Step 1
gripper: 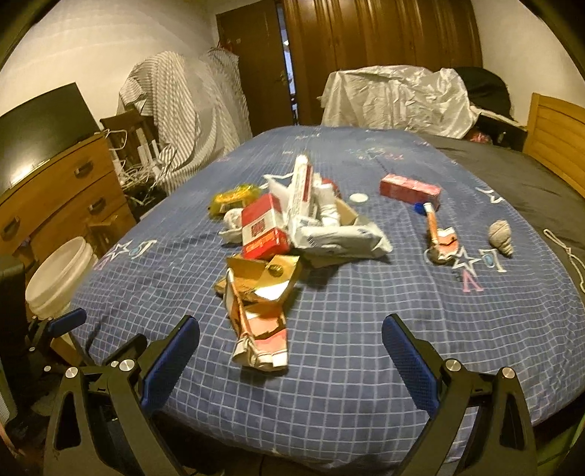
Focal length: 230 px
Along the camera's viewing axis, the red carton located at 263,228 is 26.8 centimeters out.
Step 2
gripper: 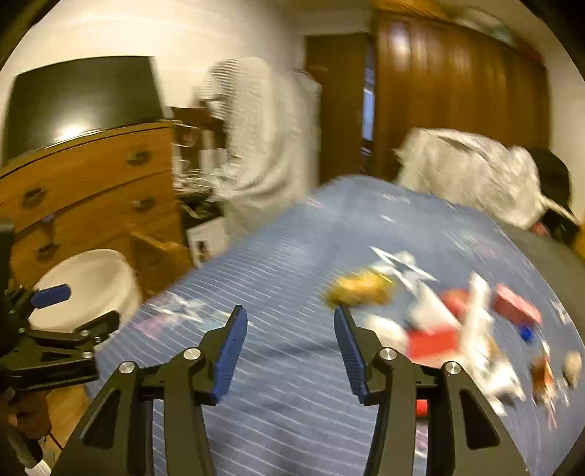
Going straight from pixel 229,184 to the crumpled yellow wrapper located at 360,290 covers 105.5 centimeters.
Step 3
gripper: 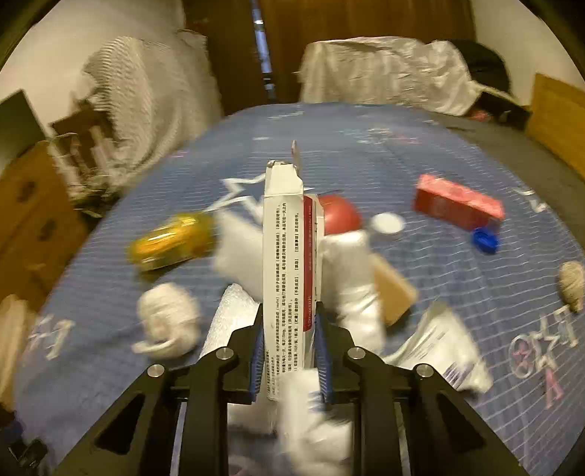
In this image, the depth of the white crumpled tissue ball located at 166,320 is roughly 13.3 centimeters.
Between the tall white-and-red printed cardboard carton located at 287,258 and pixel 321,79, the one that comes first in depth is the tall white-and-red printed cardboard carton located at 287,258.
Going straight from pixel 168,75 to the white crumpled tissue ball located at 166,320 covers 170.4 centimeters.
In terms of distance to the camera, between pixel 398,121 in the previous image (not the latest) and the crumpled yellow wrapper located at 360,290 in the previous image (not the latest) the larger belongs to pixel 398,121 in the previous image (not the latest).
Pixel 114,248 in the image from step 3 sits 25.7 centimeters from the camera.
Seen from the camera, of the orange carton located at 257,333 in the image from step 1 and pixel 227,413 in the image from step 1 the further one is the orange carton located at 257,333 in the image from step 1.
